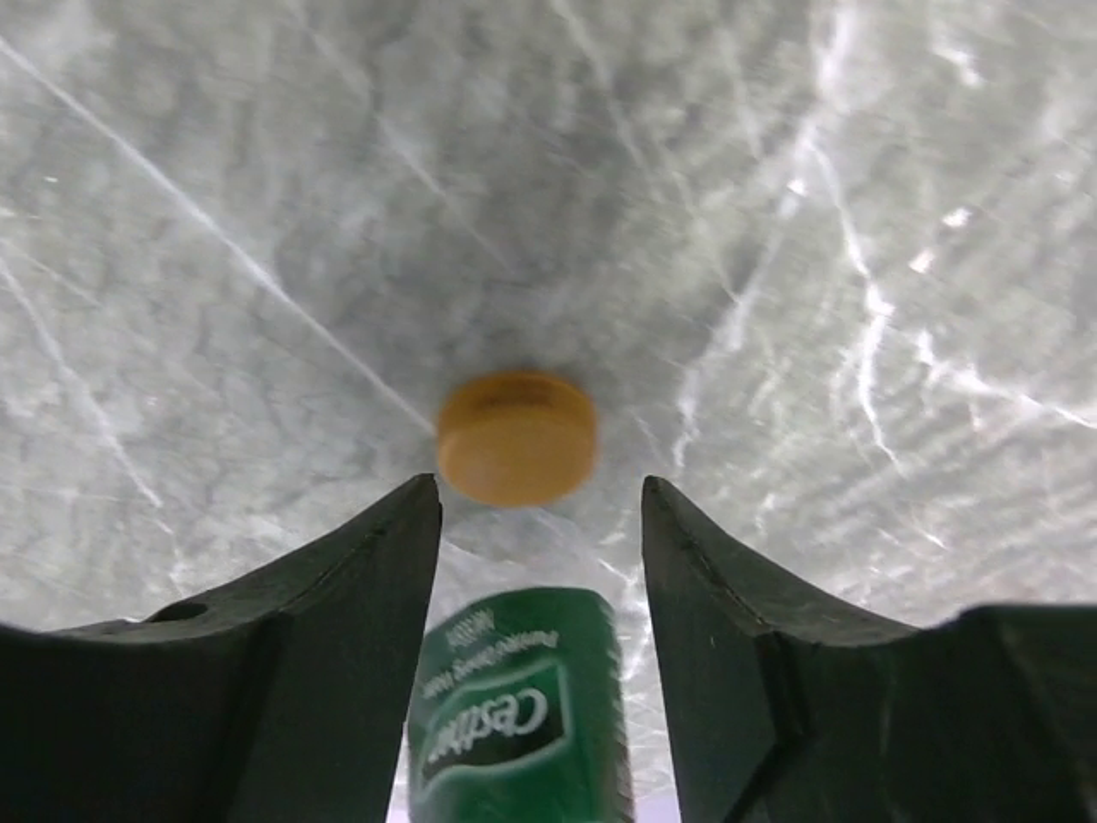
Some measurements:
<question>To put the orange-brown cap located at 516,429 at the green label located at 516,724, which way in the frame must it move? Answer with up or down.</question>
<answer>down</answer>
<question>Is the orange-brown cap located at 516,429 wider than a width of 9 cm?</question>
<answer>nope</answer>
